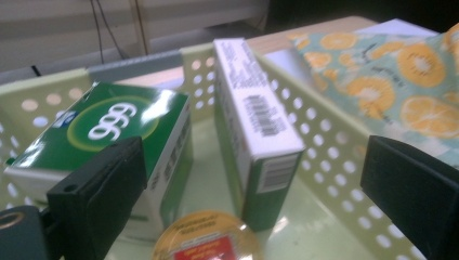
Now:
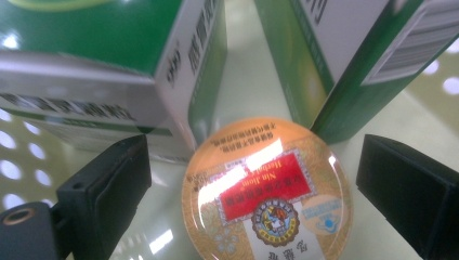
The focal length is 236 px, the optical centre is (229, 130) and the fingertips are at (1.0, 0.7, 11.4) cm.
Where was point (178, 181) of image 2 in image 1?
[146, 259]
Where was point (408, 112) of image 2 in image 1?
[313, 208]
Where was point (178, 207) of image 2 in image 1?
out of view
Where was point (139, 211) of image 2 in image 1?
out of view
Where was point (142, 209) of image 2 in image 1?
out of view
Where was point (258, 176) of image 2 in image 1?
[203, 252]
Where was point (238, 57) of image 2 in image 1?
[201, 165]
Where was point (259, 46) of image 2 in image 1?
[216, 157]
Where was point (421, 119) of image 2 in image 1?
[321, 213]
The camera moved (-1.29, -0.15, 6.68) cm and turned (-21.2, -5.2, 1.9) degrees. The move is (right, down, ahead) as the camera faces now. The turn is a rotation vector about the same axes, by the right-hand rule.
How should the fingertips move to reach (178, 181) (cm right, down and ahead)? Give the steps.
In image 1: (146, 259)
Lens distortion: small, but the point shifts too little to triangulate reliably
Depth ≈ 12.5 cm
Right of the camera = (x - centre x) · depth / focal length = (178 - 229) · 12.5 / 236 = -2.7 cm
Down from the camera = (y - centre y) · depth / focal length = (181 - 130) · 12.5 / 236 = 2.7 cm
Offset = (right, down, depth) - fingertips = (-2.7, 2.7, 12.5) - (1.0, 0.7, 11.4) = (-3.7, 2.0, 1.1) cm
Would closing now pinch that exact spot? no
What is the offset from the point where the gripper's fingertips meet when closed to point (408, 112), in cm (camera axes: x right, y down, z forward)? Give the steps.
In image 1: (313, 208)
Lens distortion: small
With the camera's turn undone = (313, 208) rotated by (21.2, 5.2, -1.9) degrees = (334, 116)
Disparity in x = 334 - 408 = -74 px
Pixels from centre = 334 - 229 = 105 px
Depth = (focal length · move right - pixels from centre · move ahead) / disparity = (236 · (-1.29) - 105 · 6.68) / (-74) = (-304.44 - 701.4) / (-74) = -1005.84 / (-74) = 13.6 cm
Right of the camera ≈ 10.5 cm
Down from the camera ≈ -1.0 cm
Offset = (right, down, depth) - fingertips = (10.5, -1.0, 13.6) - (1.0, 0.7, 11.4) = (9.5, -1.7, 2.2) cm
Would closing now pinch that exact spot? no
